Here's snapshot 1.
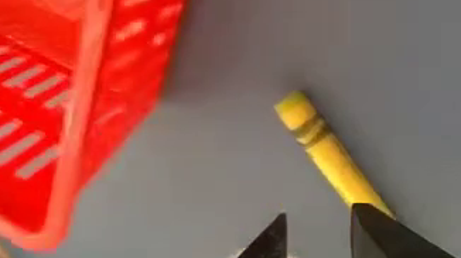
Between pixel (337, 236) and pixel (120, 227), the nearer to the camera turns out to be pixel (337, 236).
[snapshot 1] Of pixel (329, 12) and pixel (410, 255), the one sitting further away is pixel (329, 12).
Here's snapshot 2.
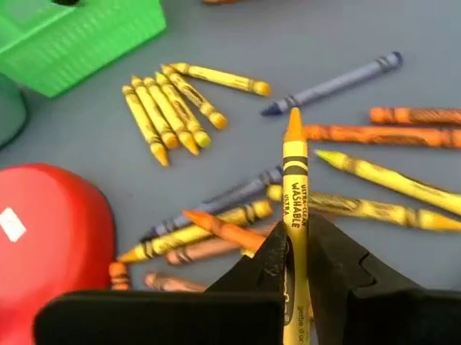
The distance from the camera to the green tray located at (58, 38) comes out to 10 inches.
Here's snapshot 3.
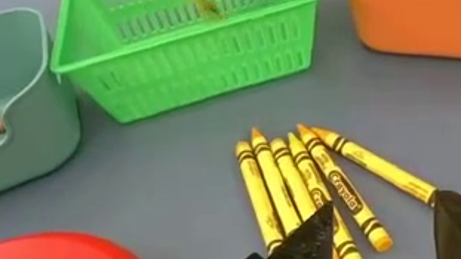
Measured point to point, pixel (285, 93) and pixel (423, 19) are 4 inches apart.
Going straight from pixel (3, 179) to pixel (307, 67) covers 7 inches.
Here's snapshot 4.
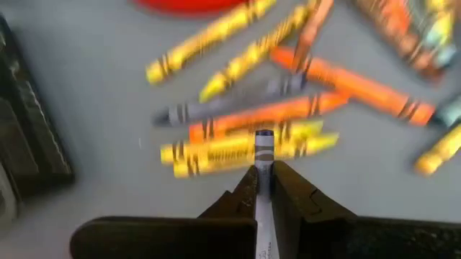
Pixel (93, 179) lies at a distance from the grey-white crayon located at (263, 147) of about 4 inches.
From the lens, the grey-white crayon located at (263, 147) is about 4 inches away.
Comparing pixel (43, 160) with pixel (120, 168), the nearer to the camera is pixel (43, 160).
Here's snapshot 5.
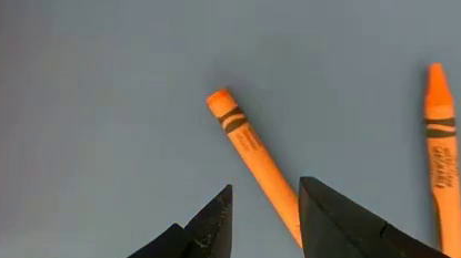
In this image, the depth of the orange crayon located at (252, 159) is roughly 5 inches.
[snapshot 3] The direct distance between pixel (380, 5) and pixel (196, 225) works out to 6 inches.
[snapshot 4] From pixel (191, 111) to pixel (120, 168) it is 2 inches.
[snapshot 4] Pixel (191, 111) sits 6 inches from the camera.
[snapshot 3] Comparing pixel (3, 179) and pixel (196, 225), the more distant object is pixel (3, 179).
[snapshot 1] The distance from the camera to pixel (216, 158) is 6 inches.
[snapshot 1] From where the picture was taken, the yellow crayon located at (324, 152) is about 5 inches away.
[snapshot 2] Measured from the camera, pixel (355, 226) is 6 inches away.
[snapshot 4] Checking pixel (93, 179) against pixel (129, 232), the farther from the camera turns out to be pixel (93, 179).
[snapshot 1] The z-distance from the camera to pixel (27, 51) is 6 inches.
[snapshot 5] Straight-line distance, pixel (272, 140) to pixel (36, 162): 4 inches.
